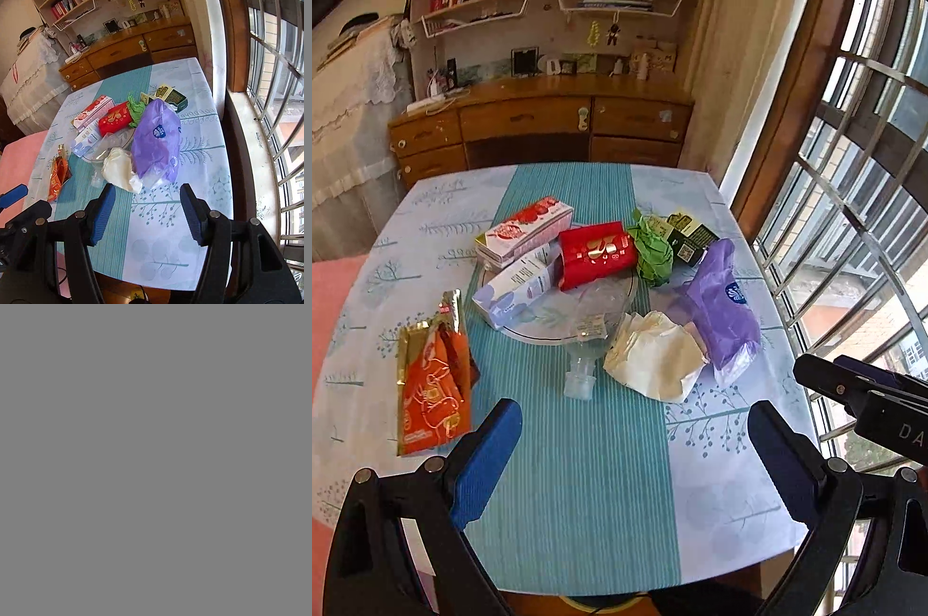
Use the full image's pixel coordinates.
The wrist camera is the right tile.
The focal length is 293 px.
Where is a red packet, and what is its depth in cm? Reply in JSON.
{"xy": [598, 253], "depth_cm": 32.8}
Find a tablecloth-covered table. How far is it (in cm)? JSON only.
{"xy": [740, 522], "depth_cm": 22.9}
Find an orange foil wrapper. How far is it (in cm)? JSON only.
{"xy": [432, 380], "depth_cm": 23.0}
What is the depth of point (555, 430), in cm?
26.0
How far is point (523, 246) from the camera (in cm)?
32.5
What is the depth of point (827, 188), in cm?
58.3
